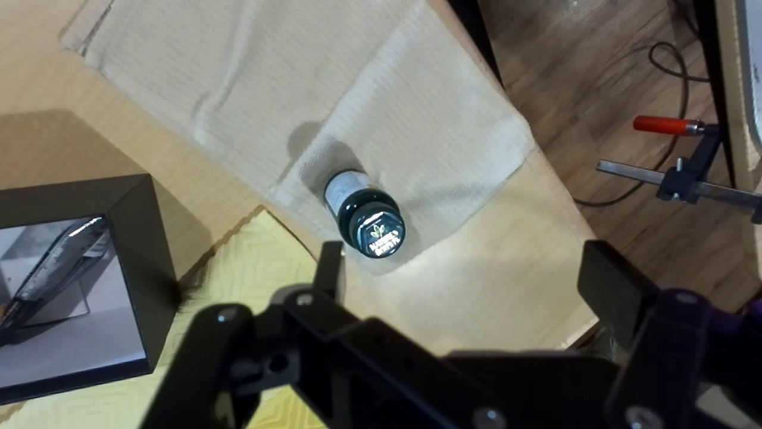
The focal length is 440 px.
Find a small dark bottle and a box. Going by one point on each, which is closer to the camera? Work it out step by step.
Small dark bottle: pixel (364, 209), depth: about 31.5 cm
Box: pixel (88, 283), depth: about 38.0 cm
Comparison: 31.5 < 38.0
Closer: small dark bottle
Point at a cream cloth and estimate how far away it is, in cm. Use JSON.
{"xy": [313, 88], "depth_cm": 37.0}
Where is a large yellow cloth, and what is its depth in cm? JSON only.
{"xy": [263, 261], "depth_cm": 40.3}
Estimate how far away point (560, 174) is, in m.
1.400
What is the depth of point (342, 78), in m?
0.373
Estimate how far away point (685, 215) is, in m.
1.581
